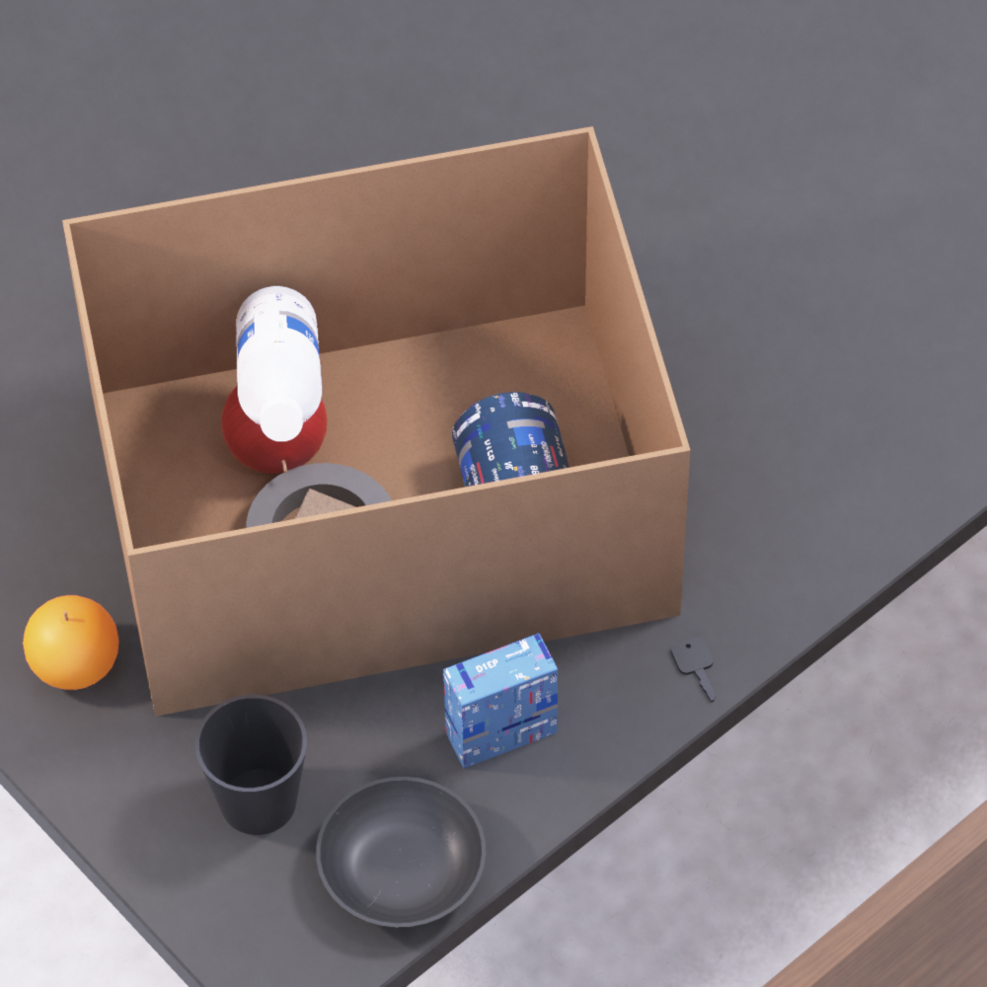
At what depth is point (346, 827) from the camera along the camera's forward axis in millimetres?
2702

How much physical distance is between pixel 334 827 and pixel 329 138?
654mm

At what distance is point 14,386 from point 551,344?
0.423 metres

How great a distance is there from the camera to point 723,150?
10.050ft

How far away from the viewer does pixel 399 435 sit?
290.6 cm

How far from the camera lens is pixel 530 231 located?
113.32 inches

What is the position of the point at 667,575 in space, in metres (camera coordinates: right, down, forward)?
(0.129, 0.061, 2.765)

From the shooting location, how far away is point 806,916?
3557mm

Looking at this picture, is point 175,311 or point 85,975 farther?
point 85,975

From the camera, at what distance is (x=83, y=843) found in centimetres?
271.3

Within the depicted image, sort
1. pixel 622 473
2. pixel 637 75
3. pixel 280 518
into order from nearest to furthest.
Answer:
1. pixel 622 473
2. pixel 280 518
3. pixel 637 75

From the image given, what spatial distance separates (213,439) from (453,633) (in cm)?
27.5

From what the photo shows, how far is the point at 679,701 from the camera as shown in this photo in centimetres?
277.4

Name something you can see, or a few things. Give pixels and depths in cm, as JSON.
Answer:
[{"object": "key", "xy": [694, 661], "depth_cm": 278.9}, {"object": "box", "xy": [500, 700], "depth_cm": 268.6}]

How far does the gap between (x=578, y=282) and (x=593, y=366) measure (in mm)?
67

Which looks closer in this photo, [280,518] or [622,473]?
[622,473]

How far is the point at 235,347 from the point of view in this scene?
9.577 feet

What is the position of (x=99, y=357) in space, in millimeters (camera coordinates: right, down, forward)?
(-304, -105, 2892)
